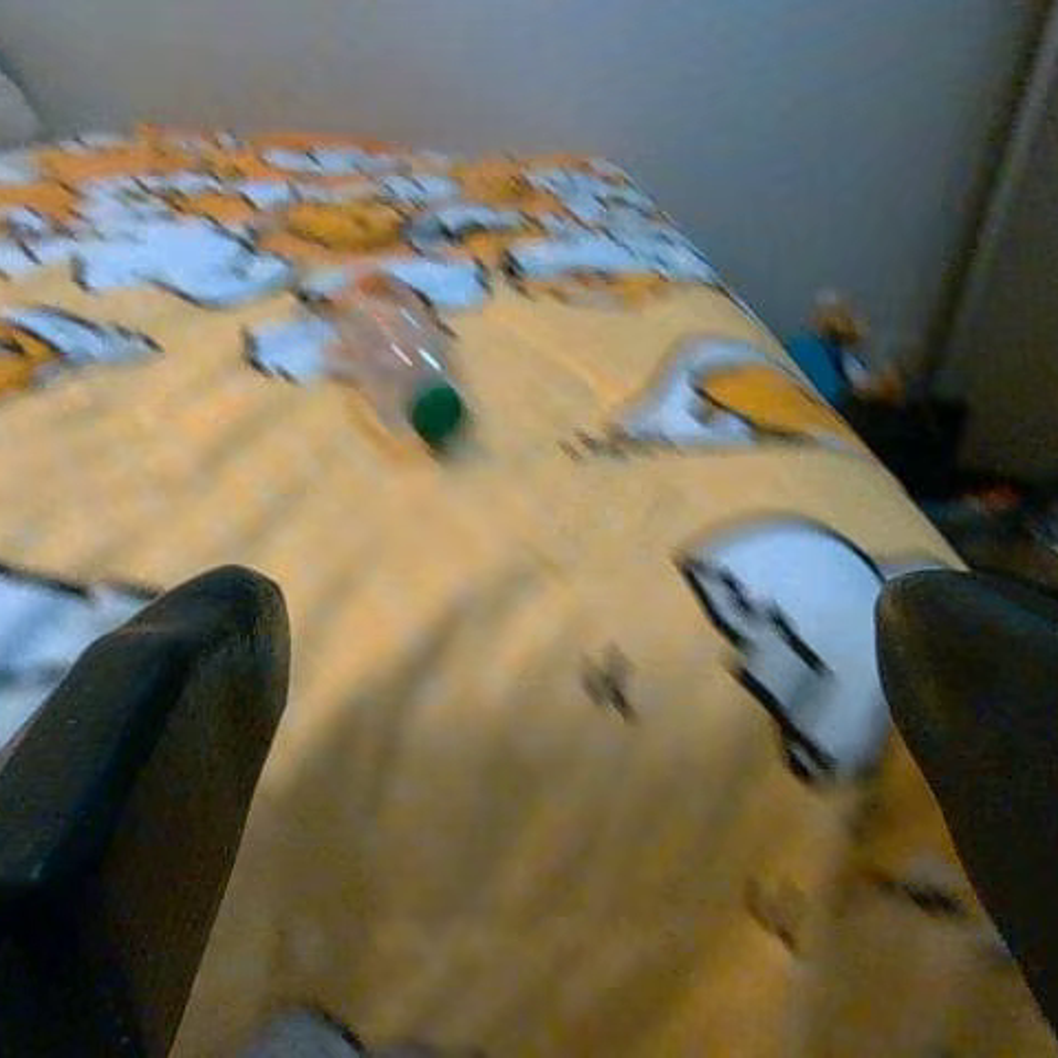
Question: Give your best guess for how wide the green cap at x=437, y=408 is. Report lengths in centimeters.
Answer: 3 centimeters

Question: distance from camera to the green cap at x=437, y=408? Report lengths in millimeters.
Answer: 430 millimeters

